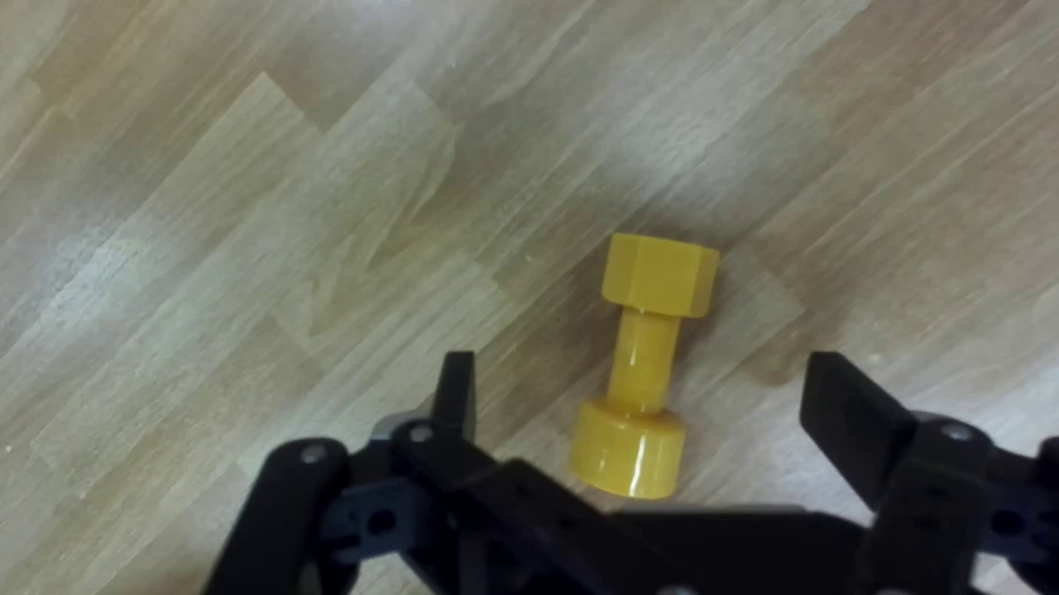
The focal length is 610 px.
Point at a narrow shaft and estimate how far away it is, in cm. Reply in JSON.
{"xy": [649, 331], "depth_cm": 16.0}
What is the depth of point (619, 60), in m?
0.17
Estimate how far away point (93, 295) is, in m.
0.20
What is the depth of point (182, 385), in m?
0.20
